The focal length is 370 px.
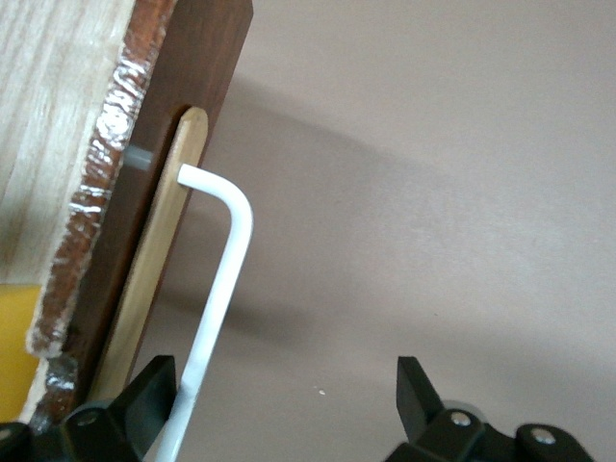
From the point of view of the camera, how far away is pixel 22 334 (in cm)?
14.9

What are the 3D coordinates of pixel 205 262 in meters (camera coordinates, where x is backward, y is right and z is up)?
(-0.283, -0.080, -0.021)

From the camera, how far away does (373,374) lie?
0.285 m

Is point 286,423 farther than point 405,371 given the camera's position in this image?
Yes

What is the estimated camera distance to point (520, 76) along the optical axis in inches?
11.24

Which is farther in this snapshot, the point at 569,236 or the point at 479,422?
the point at 569,236

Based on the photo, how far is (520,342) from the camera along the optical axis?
288mm

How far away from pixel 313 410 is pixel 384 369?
63 millimetres

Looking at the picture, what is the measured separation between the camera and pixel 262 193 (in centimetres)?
28.2

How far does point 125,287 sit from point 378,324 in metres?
0.200

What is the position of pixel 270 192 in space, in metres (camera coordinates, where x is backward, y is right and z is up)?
(-0.283, -0.030, 0.033)

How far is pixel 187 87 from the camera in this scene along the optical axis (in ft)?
0.423

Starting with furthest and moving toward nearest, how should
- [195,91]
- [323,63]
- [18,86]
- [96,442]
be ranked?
[323,63], [18,86], [195,91], [96,442]

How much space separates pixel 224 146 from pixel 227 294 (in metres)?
0.173

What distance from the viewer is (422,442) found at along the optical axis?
0.304ft

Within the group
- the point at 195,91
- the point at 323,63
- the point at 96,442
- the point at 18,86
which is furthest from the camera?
the point at 323,63

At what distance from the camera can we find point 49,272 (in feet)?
0.347

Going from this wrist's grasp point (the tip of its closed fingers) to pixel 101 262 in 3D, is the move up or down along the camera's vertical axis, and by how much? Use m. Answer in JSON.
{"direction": "up", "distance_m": 0.054}

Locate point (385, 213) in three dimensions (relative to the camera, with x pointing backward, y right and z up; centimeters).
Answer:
(-28.4, 5.7, 1.7)

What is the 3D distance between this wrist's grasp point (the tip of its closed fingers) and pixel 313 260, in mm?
127

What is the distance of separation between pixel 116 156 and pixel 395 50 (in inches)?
9.62

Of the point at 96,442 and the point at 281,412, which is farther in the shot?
the point at 281,412

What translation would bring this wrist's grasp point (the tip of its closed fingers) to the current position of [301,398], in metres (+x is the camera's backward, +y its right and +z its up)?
(-0.120, 0.003, -0.063)

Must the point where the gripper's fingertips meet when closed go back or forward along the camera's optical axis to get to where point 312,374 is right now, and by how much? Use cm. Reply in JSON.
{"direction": "forward", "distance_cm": 12.0}

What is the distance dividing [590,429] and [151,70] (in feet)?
1.243

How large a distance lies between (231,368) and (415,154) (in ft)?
0.705

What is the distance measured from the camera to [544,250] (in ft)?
0.943
